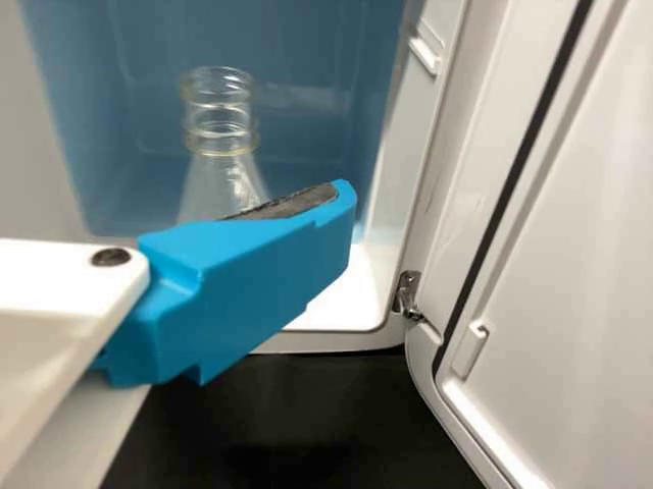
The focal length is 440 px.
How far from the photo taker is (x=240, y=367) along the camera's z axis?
0.927 feet

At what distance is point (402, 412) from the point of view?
0.268m

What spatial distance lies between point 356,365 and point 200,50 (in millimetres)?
271

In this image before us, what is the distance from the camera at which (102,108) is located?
0.328 metres

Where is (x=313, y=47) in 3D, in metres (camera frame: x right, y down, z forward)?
(-0.007, -0.162, 0.366)

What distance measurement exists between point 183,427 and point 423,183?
187 mm

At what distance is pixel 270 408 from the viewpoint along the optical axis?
10.36 inches

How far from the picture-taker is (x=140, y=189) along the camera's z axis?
0.372m

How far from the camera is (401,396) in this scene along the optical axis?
27.5cm

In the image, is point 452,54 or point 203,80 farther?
point 203,80

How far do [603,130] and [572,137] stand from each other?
0.034ft

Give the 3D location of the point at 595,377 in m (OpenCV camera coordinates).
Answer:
(0.102, 0.049, 0.168)

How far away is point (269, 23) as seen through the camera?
352mm

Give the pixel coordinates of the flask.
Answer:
[216,133]

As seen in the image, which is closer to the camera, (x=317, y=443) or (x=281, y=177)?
(x=317, y=443)

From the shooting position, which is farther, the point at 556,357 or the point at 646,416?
the point at 556,357

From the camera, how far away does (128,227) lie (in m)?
0.337

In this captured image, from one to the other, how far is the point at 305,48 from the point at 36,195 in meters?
0.228
